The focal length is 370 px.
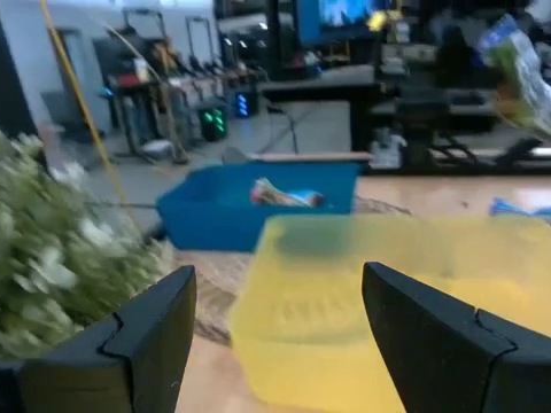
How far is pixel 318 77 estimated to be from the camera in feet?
4.256

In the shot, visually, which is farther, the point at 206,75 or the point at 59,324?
the point at 206,75

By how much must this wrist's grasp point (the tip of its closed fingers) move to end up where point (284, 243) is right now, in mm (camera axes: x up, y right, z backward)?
(-21, 8, -304)

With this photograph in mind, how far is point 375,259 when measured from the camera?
1.356 ft

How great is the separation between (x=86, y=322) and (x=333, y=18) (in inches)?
51.19

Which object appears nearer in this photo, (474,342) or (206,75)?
(474,342)

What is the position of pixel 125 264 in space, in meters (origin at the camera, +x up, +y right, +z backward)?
(-0.030, -0.078, -0.186)

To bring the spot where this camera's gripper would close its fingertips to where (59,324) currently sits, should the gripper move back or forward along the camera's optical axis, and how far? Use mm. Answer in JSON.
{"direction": "forward", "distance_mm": 19}

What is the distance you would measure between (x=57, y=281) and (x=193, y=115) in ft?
17.835

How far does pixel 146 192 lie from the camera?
142.66 inches

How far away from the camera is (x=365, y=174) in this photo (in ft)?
2.456

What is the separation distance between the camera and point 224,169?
635 mm

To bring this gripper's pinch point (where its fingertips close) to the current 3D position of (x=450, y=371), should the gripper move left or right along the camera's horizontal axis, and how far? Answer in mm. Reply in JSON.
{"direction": "right", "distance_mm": 32}

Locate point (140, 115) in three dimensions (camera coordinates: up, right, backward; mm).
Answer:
(1259, -1864, -4965)

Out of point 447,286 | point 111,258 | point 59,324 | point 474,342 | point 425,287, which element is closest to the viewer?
point 474,342

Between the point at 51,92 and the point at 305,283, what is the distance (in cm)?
553.3

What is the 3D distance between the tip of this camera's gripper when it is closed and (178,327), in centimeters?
3.6

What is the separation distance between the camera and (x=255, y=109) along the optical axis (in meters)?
5.918

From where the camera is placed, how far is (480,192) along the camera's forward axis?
629 mm

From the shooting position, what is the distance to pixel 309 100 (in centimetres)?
127.8

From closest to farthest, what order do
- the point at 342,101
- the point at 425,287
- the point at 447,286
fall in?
the point at 425,287
the point at 447,286
the point at 342,101

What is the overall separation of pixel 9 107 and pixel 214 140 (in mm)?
3443

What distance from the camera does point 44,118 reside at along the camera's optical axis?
471.6cm

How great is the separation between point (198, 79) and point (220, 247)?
5.323 m

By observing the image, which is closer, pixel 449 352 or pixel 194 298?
pixel 449 352

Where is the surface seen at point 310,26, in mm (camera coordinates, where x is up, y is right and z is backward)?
(561, 106, -1173)

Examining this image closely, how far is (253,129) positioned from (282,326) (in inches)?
206.59
